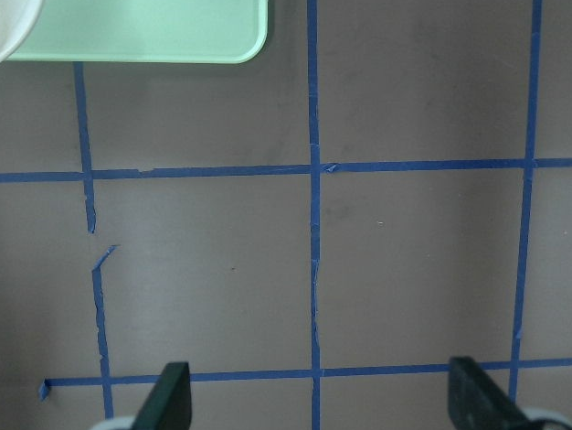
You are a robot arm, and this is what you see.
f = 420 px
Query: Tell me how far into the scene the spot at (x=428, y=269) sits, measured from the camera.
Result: 487 millimetres from the camera.
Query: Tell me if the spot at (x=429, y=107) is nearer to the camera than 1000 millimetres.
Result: Yes
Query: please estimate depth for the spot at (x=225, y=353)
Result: 495 millimetres or so.
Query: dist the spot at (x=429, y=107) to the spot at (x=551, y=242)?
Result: It's about 214 millimetres.
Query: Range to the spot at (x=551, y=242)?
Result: Close to 488 millimetres.
